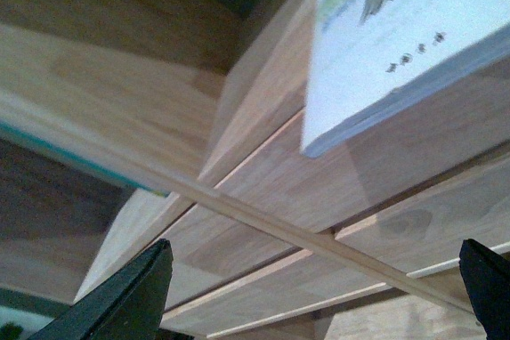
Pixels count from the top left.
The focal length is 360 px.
Starting a slow downward pan at the top of the picture, which would a viewer see before the other: the drawer fronts at <268, 214> or the paperback at <427, 36>?
1: the drawer fronts 2: the paperback
=> 2: the paperback
Under the convention that brightness falls off with distance from the lens in a depth image, which object shows up more dimly, the drawer fronts at <268, 214> or the paperback at <427, 36>?
1: the drawer fronts 2: the paperback
=> 1: the drawer fronts
To centre the paperback at <427, 36> in the next shot, should the wrist yaw right or left?
1: right 2: left
=> 1: right
If the arm drove the camera straight at either of the drawer fronts at <268, 214> or the paperback at <427, 36> at the same speed, which would leave less time to stop before impact?
1: the drawer fronts 2: the paperback
=> 2: the paperback
With y growing downward, would a filter keeping objects whose y is smaller than the y of the paperback at <427, 36> keep the drawer fronts at <268, 214>?
1: yes 2: no
=> 2: no
If the picture were rotated 90 degrees to the left, would the drawer fronts at <268, 214> sit below or above the paperback at <427, 36>?
1: above 2: below
=> 2: below
